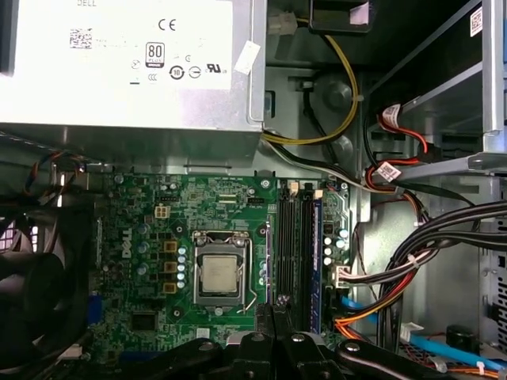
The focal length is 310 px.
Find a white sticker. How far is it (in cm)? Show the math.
Location: (243, 65)
Endpoints: (241, 72), (253, 43)
Size in the image = √((253 − 241)² + (72 − 43)²) = 31 px
Actual size ≈ 1.5 cm
Distance = focal length × actual size ÷ size in the image = 310 × 1.5 ÷ 31 = 15.0 cm
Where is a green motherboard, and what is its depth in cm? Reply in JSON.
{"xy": [188, 260], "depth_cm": 28.0}
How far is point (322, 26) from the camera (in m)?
0.15
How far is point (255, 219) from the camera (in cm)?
28.5
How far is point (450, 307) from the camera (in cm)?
31.1
